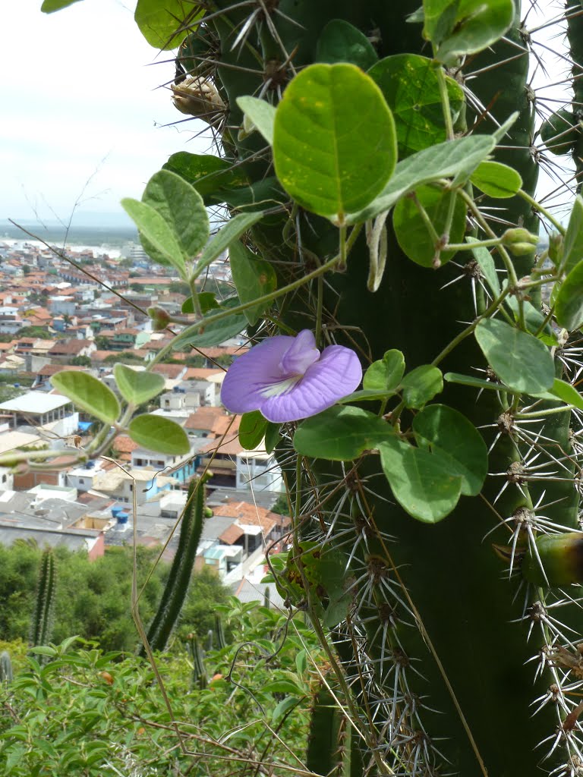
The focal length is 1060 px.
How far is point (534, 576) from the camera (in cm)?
43.9
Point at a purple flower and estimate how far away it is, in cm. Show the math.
Pixel: (291, 378)
Opposite edges: (221, 390), (360, 366)
Size in the image = sqrt((360 - 221)^2 + (390 - 366)^2) = 141 px
Physical size ≈ 5.0 cm
Distance from the camera = focal length * physical size / size in the image = 1060 * 5.0 / 141 = 37.6 cm
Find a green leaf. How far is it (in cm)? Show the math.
Pixel: (334, 139)
Opposite edges: (331, 65), (335, 222)
Size in the image = sqrt((335 - 331)^2 + (222 - 65)^2) = 157 px
Physical size ≈ 4.4 cm
Distance from the camera = focal length * physical size / size in the image = 1060 * 4.4 / 157 = 29.7 cm
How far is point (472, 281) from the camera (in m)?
0.43
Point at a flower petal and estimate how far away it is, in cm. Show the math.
Pixel: (316, 387)
Opposite edges: (268, 419), (357, 359)
Size in the image = sqrt((357 - 268)^2 + (419 - 359)^2) = 107 px
Physical size ≈ 3.6 cm
Distance from the camera = focal length * physical size / size in the image = 1060 * 3.6 / 107 = 35.7 cm
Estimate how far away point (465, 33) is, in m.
0.34
